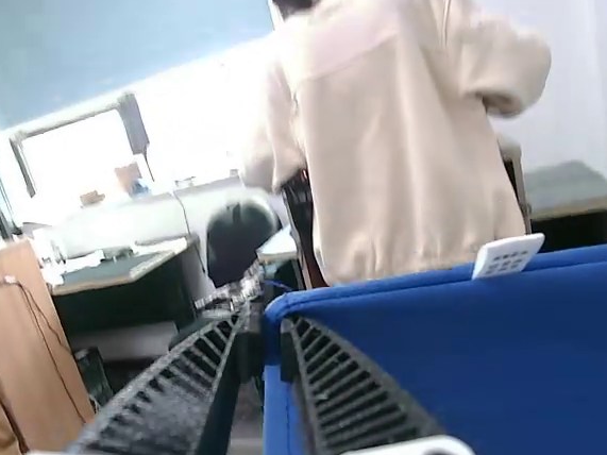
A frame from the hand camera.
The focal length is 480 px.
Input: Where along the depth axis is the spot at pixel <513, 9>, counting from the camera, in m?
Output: 1.69 m
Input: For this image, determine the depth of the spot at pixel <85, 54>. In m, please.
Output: 2.45 m
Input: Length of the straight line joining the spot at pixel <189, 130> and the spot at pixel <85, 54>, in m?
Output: 0.68 m
